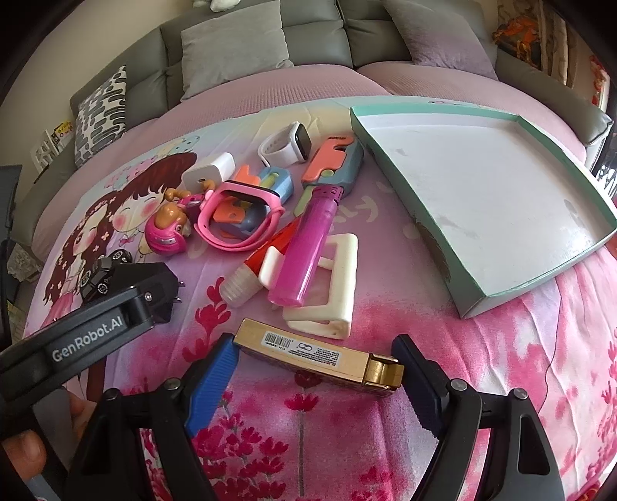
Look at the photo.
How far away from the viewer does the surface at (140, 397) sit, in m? 0.063 m, roughly.
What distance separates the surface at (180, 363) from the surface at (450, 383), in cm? Straight line: 14.7 cm.
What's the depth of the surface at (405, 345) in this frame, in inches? Somewhere near 4.0 in.
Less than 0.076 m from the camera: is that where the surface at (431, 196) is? nope
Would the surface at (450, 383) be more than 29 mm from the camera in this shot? yep
